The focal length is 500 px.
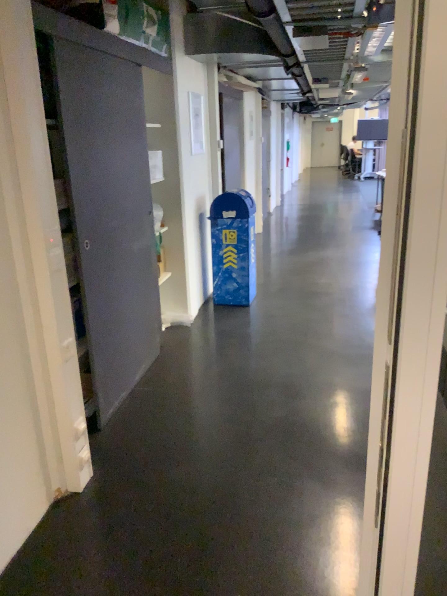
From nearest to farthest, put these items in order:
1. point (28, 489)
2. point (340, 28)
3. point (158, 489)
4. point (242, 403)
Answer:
point (28, 489), point (158, 489), point (340, 28), point (242, 403)

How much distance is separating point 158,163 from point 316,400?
86.2 inches

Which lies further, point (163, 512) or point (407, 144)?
point (163, 512)

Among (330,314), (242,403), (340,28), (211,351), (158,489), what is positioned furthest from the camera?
(330,314)

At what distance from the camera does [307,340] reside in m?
3.94

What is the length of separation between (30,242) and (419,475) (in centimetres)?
163

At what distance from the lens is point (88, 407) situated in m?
2.74

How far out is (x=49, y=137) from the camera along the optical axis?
1.96 meters

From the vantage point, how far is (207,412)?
9.68ft

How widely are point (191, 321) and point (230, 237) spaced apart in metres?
0.86

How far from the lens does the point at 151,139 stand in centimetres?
382

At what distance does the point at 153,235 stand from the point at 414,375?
3.18m

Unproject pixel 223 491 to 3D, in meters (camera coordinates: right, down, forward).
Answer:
(0.00, 0.92, 2.29)

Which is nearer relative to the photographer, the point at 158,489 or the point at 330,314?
the point at 158,489

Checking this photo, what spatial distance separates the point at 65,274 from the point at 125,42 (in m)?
1.43

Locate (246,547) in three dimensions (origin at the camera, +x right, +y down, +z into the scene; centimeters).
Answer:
(10, 102, 198)

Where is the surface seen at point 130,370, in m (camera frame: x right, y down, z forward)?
(-0.59, 0.50, 3.20)

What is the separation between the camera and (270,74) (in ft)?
15.9

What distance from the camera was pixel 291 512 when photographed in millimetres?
2148

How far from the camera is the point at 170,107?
12.8 ft

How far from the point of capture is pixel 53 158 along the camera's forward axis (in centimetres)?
201

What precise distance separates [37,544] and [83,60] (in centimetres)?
223

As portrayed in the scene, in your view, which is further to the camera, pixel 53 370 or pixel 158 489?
pixel 158 489
